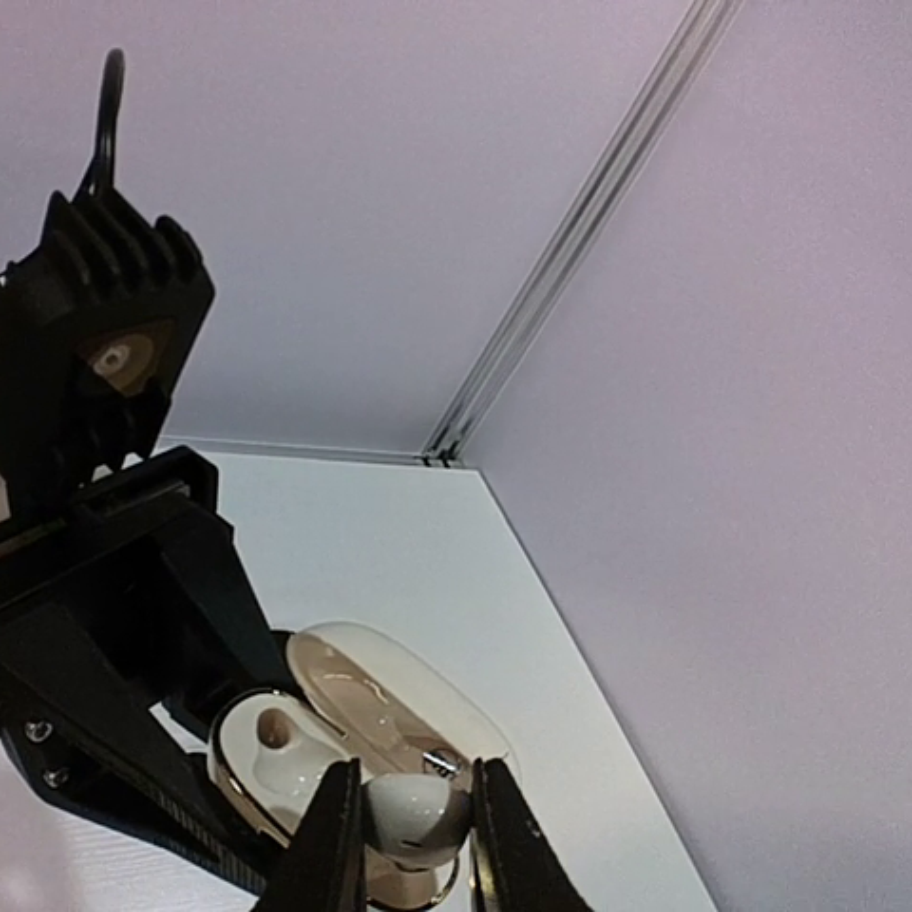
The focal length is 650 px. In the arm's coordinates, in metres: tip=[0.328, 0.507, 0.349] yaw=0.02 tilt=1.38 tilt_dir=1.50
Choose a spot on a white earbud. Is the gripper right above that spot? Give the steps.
White earbud: at (418, 817)
Spot straight below the gripper: (415, 788)
Offset right in the image: about -0.003 m
Offset up in the image: about -0.009 m
Image right, in the arm's axes = (cos(yaw), sin(yaw)) = (cos(0.02), sin(0.02)) = (1.000, 0.020)
Image up, in the arm's axes = (-sin(yaw), cos(yaw)) = (-0.020, 1.000)
Move = offset right * image right + offset up * image up = -0.003 * (1.000, 0.020) + (-0.009) * (-0.020, 1.000) = (-0.003, -0.009) m
Target = tip + move = (0.328, 0.507) + (-0.003, -0.009) = (0.325, 0.498) m
Length of the move = sqrt((-0.003)^2 + (-0.009)^2) = 0.009 m
Lined up (within 0.02 m)? 0.009 < 0.02, so yes
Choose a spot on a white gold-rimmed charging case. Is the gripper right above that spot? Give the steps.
White gold-rimmed charging case: at (386, 711)
Spot straight below the gripper: (415, 788)
Offset right in the image: about -0.002 m
Offset up in the image: about 0.018 m
Image right, in the arm's axes = (cos(yaw), sin(yaw)) = (cos(0.02), sin(0.02)) = (1.000, 0.020)
Image up, in the arm's axes = (-sin(yaw), cos(yaw)) = (-0.020, 1.000)
Move = offset right * image right + offset up * image up = -0.002 * (1.000, 0.020) + 0.018 * (-0.020, 1.000) = (-0.002, 0.018) m
Target = tip + move = (0.328, 0.507) + (-0.002, 0.018) = (0.326, 0.525) m
Length of the move = sqrt((-0.002)^2 + 0.018^2) = 0.018 m
Lined up (within 0.02 m)? 0.018 < 0.02, so yes
